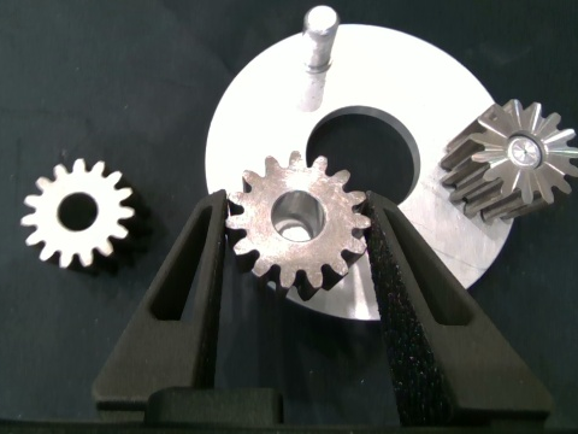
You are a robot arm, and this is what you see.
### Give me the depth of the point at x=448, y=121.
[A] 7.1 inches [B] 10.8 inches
[A] 7.1 inches

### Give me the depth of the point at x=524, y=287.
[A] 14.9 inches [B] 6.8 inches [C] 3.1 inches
[B] 6.8 inches

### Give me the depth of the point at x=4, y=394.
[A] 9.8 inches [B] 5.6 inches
[B] 5.6 inches

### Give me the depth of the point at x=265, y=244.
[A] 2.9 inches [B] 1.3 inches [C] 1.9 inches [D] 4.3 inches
[D] 4.3 inches

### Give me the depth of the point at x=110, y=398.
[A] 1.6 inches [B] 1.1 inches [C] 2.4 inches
[C] 2.4 inches

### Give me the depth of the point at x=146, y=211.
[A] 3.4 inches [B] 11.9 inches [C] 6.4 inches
[C] 6.4 inches

